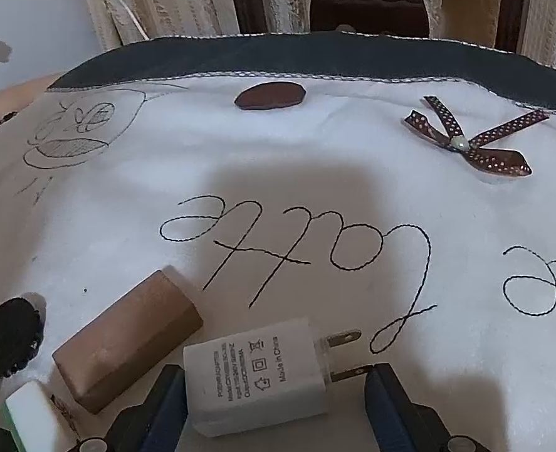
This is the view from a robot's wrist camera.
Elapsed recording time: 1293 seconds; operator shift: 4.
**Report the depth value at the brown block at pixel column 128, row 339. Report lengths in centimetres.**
13.1

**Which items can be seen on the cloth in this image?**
A plug adapter, a block, a ribbon bow and a brown oval piece, among others.

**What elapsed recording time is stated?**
1293 seconds.

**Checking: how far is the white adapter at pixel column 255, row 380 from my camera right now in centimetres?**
10.5

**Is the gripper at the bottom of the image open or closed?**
Open, with its fingers apart.

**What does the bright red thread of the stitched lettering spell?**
The lettering is stitched in dark thread, not red.

